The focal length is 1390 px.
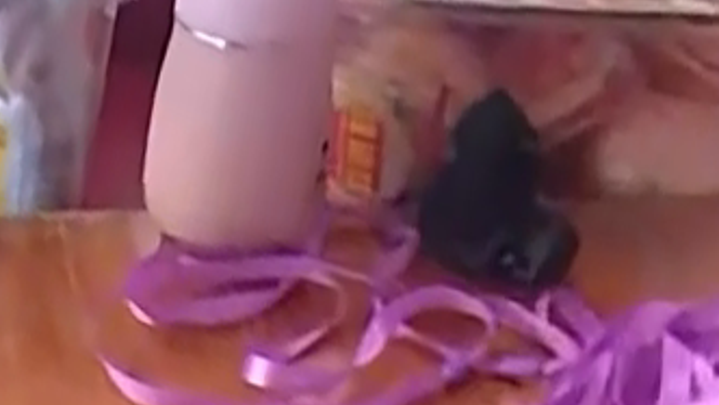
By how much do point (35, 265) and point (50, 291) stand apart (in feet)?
0.077

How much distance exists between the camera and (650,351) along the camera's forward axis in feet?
1.754

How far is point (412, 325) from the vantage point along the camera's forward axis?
558 millimetres

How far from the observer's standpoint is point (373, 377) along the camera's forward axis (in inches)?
21.23

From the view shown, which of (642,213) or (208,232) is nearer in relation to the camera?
(208,232)

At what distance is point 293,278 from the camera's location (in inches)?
23.48

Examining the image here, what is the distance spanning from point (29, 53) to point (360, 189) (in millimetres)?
189

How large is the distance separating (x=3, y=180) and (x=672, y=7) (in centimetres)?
35.8

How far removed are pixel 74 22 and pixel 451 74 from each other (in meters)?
0.200

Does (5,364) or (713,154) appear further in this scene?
(713,154)

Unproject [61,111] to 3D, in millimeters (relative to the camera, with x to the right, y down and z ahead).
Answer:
(-141, -43, 654)

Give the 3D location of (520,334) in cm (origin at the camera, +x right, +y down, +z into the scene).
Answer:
(6.6, 5.5, 57.9)

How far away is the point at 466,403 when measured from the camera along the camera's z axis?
1.767ft

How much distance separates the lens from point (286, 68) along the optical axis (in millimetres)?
561

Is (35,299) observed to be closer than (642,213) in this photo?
Yes

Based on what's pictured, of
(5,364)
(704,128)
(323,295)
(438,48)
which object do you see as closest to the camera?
(5,364)

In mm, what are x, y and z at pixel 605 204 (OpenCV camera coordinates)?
(129, 2, 749)

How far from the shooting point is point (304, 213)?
0.610m

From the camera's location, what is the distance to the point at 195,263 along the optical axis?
0.599 m

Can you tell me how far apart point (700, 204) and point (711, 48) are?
0.274ft

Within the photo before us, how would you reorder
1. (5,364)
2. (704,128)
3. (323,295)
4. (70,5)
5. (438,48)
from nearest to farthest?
(5,364)
(323,295)
(70,5)
(438,48)
(704,128)

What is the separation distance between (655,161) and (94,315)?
37.6cm

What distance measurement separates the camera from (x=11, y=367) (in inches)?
20.66
